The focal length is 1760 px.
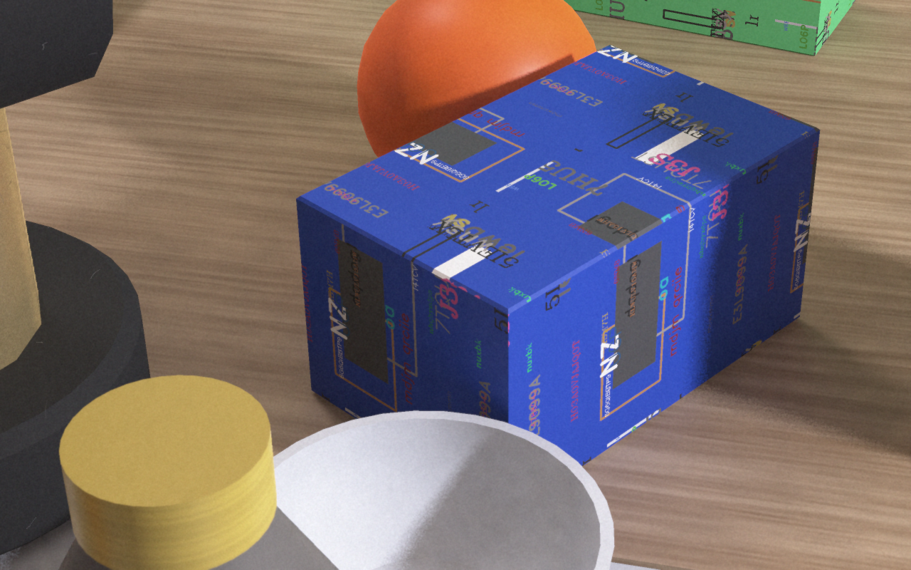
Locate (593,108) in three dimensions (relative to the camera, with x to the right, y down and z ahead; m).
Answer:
(0.038, -0.048, 0.484)

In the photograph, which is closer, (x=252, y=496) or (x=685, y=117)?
(x=252, y=496)

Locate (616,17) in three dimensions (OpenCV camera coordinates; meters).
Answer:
(0.062, -0.103, 0.676)

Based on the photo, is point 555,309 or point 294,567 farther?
point 555,309

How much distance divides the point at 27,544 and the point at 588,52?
22.3 cm

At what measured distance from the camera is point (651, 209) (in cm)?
43.9

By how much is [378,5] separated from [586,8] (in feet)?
0.267

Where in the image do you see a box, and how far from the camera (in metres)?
(561, 254), 0.423 metres

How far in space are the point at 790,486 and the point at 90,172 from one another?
26.5 cm

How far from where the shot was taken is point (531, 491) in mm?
415

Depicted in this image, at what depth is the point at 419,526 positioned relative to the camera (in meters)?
0.423

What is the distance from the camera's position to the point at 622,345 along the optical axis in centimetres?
44.4

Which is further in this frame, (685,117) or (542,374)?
(685,117)

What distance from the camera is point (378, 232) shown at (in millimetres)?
433

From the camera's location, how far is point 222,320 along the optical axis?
51.2 centimetres

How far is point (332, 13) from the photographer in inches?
27.01

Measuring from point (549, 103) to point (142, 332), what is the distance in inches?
5.01

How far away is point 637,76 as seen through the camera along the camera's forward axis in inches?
19.68
